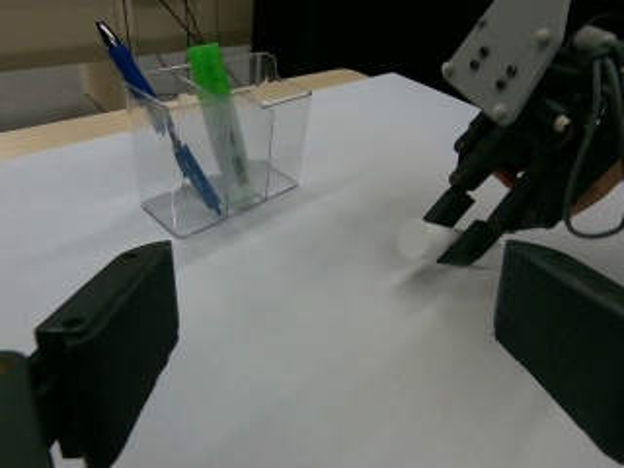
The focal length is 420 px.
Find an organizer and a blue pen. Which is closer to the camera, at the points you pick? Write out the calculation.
Organizer: at (260, 116), depth ~ 29.9 cm
Blue pen: at (119, 53), depth ~ 26.2 cm
Compare the depths: 26.2 < 29.9
Answer: blue pen
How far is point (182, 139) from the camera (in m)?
0.26
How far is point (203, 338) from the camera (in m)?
0.24
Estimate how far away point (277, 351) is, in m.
0.24
